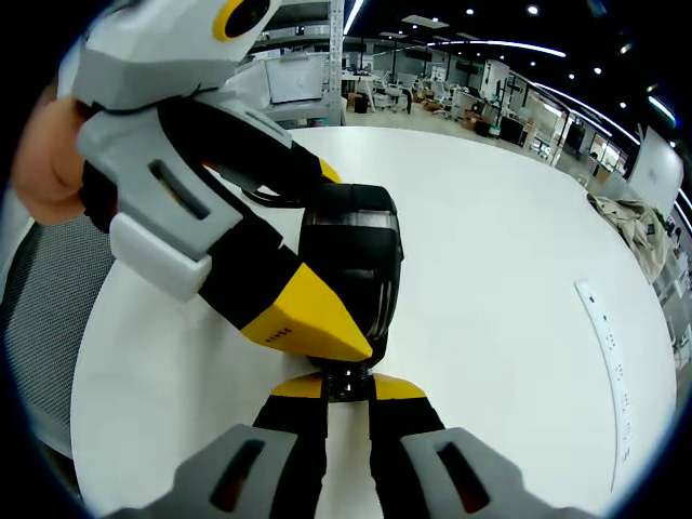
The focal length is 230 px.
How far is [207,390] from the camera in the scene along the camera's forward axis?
0.113 m

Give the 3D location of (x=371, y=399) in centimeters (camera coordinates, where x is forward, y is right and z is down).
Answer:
(8.7, 0.9, 5.7)

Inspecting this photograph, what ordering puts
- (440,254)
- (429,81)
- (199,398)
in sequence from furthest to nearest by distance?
(429,81), (440,254), (199,398)

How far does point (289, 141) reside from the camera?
4.61 inches

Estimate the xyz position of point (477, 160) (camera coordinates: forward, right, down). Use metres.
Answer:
(0.372, 0.255, -0.214)

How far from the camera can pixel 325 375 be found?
0.107 m

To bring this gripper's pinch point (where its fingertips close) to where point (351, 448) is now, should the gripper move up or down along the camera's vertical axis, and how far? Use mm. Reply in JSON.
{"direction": "down", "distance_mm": 40}

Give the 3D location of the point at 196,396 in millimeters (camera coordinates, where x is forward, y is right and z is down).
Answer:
(109, -102, 86)

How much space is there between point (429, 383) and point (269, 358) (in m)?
0.103

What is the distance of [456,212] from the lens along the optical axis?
24.2cm

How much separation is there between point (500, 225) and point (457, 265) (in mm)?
110

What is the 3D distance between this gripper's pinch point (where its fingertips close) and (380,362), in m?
0.017

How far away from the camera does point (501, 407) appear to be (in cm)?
10.9

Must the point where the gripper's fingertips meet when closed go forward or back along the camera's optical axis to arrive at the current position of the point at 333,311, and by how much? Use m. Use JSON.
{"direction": "back", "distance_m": 0.052}

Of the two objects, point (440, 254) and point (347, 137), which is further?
point (347, 137)

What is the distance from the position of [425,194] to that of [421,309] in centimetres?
16.4

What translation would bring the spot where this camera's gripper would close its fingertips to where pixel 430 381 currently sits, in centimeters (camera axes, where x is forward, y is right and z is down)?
(0.0, 4.7, 1.0)

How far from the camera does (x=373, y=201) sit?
0.095 meters

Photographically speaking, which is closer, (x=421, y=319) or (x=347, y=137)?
(x=421, y=319)

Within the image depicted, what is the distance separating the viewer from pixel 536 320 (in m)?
0.151

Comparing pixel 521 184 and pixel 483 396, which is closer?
pixel 483 396

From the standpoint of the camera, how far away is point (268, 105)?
805 mm

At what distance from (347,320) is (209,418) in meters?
0.120

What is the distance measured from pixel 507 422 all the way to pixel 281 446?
0.147 meters

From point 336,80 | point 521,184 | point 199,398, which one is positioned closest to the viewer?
point 199,398

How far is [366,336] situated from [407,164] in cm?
29.8

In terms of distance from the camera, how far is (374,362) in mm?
112
